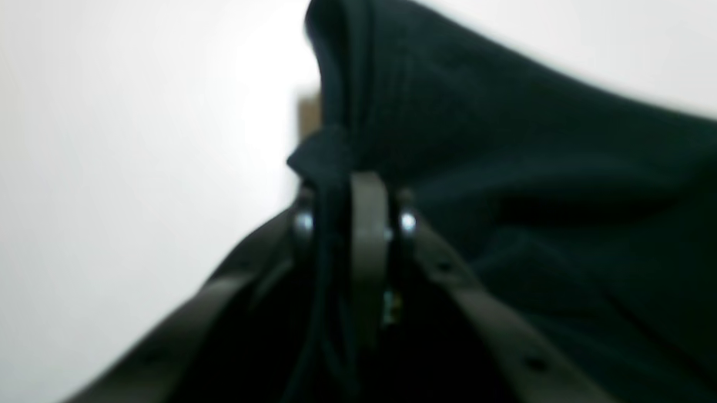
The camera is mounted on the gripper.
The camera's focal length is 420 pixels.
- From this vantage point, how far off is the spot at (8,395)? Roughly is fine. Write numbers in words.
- Fourteen centimetres.
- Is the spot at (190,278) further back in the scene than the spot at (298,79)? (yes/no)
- No.
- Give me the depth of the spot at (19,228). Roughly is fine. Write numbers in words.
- Sixteen centimetres.
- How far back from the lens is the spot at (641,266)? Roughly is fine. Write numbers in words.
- Seventeen centimetres.
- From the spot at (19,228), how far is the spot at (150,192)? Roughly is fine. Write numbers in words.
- Five centimetres.
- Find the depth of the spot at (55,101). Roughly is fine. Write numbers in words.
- Seventeen centimetres.
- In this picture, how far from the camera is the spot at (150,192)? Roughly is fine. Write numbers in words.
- Seventeen centimetres.
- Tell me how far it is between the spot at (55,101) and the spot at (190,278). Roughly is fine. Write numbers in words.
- Nine centimetres.
